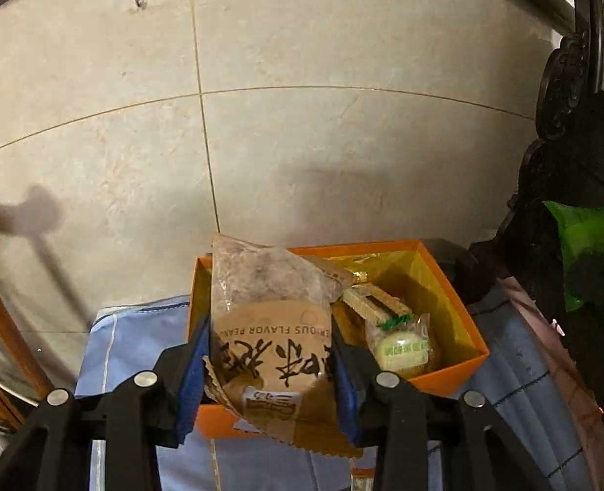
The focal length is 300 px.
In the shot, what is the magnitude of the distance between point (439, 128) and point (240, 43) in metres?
0.286

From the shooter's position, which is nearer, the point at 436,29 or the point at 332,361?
the point at 332,361

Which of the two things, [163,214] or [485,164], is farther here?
[485,164]

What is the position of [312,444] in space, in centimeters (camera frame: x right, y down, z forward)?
(0.5, 6.8, 8.8)

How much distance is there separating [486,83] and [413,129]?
0.510 feet

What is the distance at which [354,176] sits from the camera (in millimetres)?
399

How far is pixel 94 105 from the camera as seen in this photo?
26.3cm

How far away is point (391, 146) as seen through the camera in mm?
382

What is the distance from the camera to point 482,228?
1.690 ft

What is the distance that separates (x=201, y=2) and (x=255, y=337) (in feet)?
1.076

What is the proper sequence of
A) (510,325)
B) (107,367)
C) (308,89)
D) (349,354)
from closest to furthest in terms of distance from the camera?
1. (349,354)
2. (308,89)
3. (107,367)
4. (510,325)

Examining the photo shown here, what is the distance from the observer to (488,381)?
1.188ft

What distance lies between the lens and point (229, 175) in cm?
36.2

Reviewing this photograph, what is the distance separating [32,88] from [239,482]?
53.5cm

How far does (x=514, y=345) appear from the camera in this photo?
41.0 centimetres

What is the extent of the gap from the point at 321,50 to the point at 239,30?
94mm

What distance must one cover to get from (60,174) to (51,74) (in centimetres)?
13.7

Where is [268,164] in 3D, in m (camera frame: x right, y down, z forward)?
(-0.040, -0.100, 0.364)

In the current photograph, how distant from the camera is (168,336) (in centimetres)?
41.1

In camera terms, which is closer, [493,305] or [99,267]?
[99,267]

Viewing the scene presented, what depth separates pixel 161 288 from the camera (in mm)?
446

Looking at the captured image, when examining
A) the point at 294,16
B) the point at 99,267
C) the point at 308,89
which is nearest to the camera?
the point at 294,16

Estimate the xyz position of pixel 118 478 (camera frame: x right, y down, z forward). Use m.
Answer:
(-0.034, 0.045, 0.037)
